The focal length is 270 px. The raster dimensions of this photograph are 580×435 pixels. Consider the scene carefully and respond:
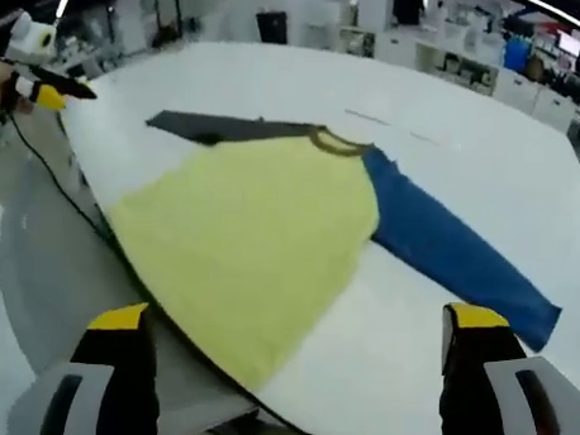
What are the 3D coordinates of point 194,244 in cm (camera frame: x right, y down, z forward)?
(-12.7, 3.8, 34.1)

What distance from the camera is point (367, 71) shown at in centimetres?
89.7

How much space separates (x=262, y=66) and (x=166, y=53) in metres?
1.05

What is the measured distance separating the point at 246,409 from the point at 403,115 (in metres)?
0.68

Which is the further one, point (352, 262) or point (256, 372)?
point (352, 262)

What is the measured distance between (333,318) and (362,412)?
4.28 inches

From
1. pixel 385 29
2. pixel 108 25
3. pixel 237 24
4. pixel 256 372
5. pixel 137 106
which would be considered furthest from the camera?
pixel 108 25

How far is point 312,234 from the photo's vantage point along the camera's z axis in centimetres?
34.9

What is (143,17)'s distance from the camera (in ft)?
16.40

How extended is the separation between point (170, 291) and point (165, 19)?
8475mm

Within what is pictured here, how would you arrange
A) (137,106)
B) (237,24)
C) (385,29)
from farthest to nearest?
(237,24) > (385,29) > (137,106)

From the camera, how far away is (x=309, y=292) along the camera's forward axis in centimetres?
29.0

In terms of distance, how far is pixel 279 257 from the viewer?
12.82 inches

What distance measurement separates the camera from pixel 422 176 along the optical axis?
431 millimetres

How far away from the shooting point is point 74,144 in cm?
58.9

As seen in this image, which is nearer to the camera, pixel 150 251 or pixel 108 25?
pixel 150 251

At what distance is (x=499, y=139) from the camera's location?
535mm

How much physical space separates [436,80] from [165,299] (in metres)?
1.13

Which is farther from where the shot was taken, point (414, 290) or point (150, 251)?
point (150, 251)

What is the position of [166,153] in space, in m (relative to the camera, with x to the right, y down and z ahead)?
(-0.258, -0.128, 0.507)

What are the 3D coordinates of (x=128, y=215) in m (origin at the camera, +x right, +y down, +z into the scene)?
(-0.261, 0.002, 0.380)

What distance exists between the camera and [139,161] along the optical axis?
49.3 cm

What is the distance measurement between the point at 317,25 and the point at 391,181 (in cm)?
286.6
